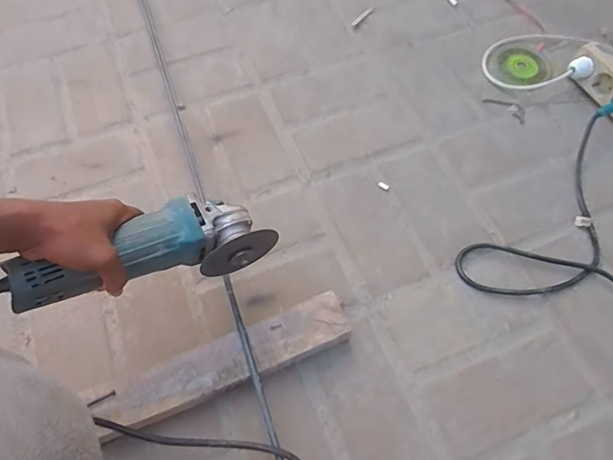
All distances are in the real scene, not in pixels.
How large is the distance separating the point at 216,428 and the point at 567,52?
0.82 m

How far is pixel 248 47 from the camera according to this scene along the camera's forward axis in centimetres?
81.6

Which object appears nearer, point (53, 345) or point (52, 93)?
point (53, 345)

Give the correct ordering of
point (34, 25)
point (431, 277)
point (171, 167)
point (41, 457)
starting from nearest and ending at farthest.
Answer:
point (41, 457), point (431, 277), point (171, 167), point (34, 25)

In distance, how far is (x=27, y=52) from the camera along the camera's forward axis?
81.5 centimetres

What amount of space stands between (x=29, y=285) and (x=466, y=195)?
56.6 cm

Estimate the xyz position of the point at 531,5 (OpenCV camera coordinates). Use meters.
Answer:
(0.419, -0.419, 0.885)

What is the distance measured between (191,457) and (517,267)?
1.545 ft

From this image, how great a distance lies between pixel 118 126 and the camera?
735 millimetres

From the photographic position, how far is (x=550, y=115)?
2.484 feet

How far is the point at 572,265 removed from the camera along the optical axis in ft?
2.07

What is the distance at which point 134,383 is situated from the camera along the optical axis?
514 mm

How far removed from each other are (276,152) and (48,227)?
384mm

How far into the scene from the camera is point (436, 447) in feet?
1.74

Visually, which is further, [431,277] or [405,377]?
[431,277]

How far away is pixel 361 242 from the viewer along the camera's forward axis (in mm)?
647

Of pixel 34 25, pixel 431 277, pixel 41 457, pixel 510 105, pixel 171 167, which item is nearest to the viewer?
pixel 41 457

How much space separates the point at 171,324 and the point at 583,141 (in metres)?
0.67

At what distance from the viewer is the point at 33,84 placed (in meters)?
0.78

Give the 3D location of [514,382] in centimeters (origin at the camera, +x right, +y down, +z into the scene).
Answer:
(24.8, 18.3, 56.7)

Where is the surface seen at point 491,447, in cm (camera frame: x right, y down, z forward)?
(20.8, 24.4, 53.2)

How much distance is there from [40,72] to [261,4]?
0.41 m

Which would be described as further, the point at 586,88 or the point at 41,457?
the point at 586,88
